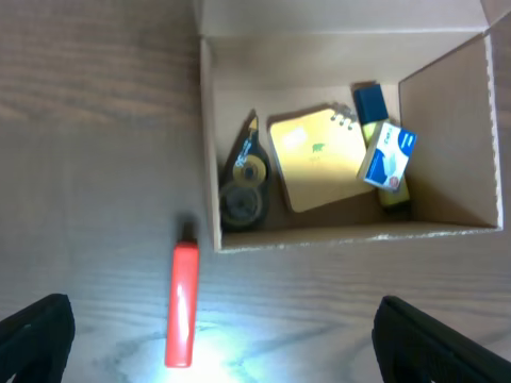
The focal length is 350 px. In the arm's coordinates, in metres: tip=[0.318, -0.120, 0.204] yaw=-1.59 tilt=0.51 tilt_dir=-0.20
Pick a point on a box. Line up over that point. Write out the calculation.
Box: at (290, 49)
Going straight down, the gripper lands at: (196, 243)
Offset right in the image ≈ 0.061 m
Offset up in the image ≈ 0.140 m
Image right, in the arm's axes = (cos(yaw), sin(yaw)) = (cos(-1.59), sin(-1.59)) = (-0.019, -1.000)
Image up, in the arm's axes = (-sin(yaw), cos(yaw)) = (1.000, -0.019)
Move = offset right × image right + offset up × image up = 0.061 × (-0.019, -1.000) + 0.140 × (1.000, -0.019) = (0.139, -0.064) m
New position = tip + move = (0.318, -0.120) + (0.139, -0.064) = (0.457, -0.184) m
Distance to move = √(0.139² + (-0.064)²) = 0.153 m
Already lined up (within 0.02 m)? 0.153 ≥ 0.02, so no
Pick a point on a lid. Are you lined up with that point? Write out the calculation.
Lid: at (231, 17)
Going straight down, the gripper lands at: (196, 243)
Offset right in the image ≈ 0.017 m
Offset up in the image ≈ 0.149 m
Image right, in the arm's axes = (cos(yaw), sin(yaw)) = (cos(-1.59), sin(-1.59)) = (-0.019, -1.000)
Image up, in the arm's axes = (-sin(yaw), cos(yaw)) = (1.000, -0.019)
Move = offset right × image right + offset up × image up = 0.017 × (-0.019, -1.000) + 0.149 × (1.000, -0.019) = (0.149, -0.020) m
New position = tip + move = (0.318, -0.120) + (0.149, -0.020) = (0.467, -0.140) m
Distance to move = √(0.149² + (-0.020)²) = 0.150 m
Lined up (within 0.02 m)? 0.150 ≥ 0.02, so no
